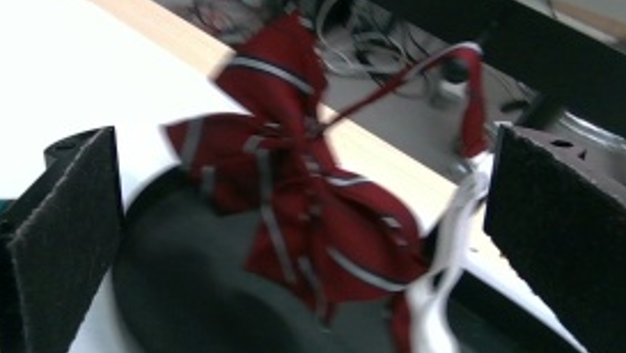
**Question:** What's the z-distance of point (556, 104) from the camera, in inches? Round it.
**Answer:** 7 inches, roughly.

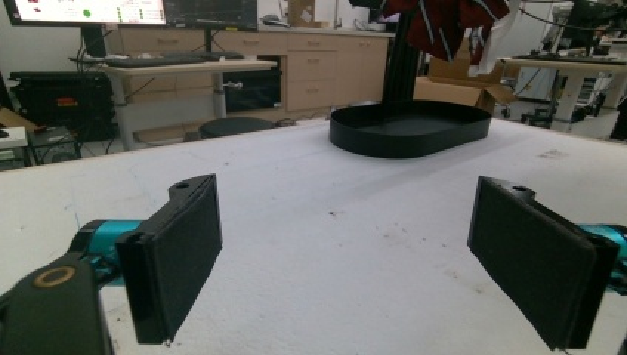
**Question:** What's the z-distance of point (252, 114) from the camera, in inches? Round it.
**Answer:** 109 inches, roughly.

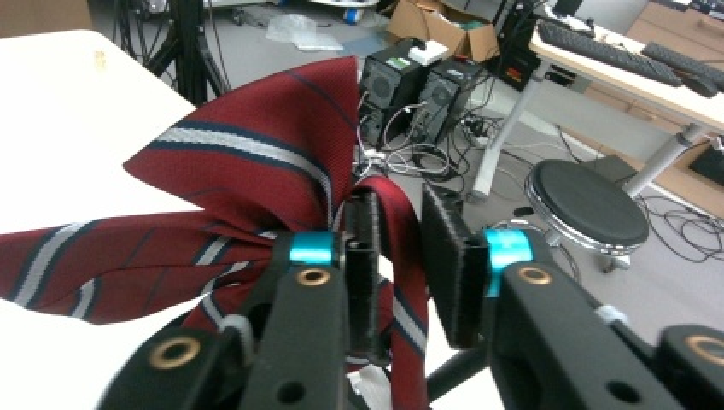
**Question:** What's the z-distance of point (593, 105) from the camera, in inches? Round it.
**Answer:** 58 inches, roughly.

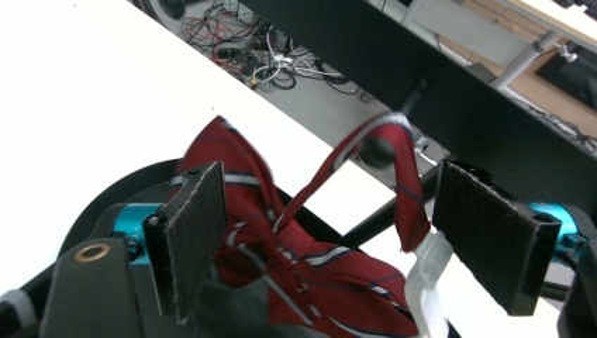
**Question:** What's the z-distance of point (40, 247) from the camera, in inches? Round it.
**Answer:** 8 inches, roughly.

